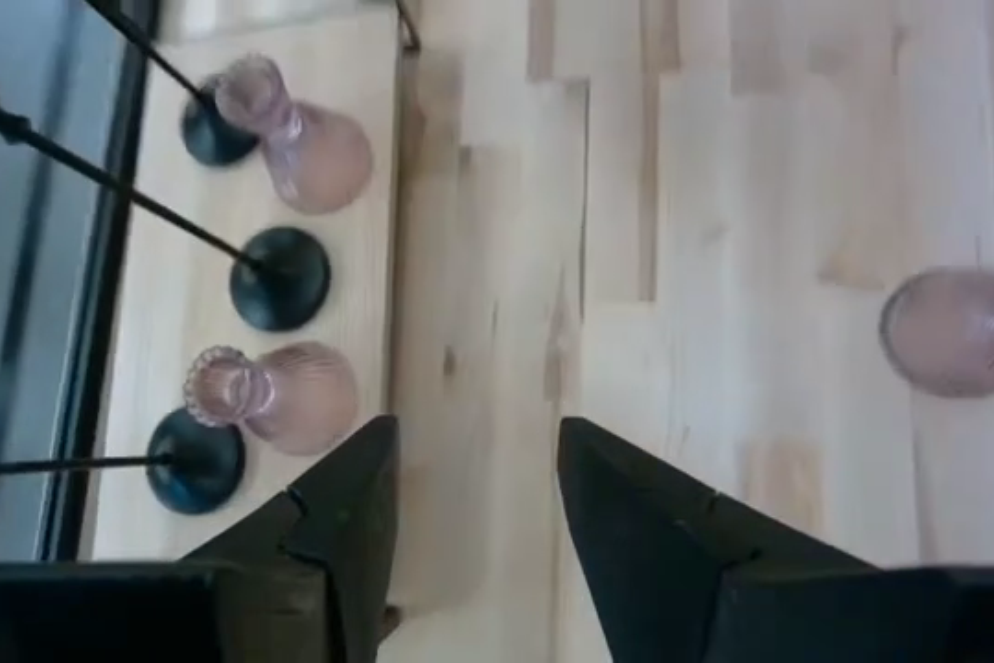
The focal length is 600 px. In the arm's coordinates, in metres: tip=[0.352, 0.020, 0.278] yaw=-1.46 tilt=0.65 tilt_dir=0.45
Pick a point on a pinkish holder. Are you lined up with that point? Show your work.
Pinkish holder: pixel (277, 391)
Going straight down, the gripper lands at: (555, 476)
Offset right in the picture ~ -0.141 m
Offset up in the picture ~ 0.045 m
Picture right, in the arm's axes = (cos(yaw), sin(yaw)) = (cos(-1.46), sin(-1.46)) = (0.111, -0.994)
Picture up, in the arm's axes = (-sin(yaw), cos(yaw)) = (0.994, 0.111)
Move = offset right * picture right + offset up * picture up = -0.141 * (0.111, -0.994) + 0.045 * (0.994, 0.111) = (0.029, 0.145) m
Target = tip + move = (0.352, 0.020) + (0.029, 0.145) = (0.381, 0.165) m
Distance to move = sqrt(0.029**2 + 0.145**2) = 0.148 m
Lined up (within 0.02 m)? 0.148 >= 0.02, so no
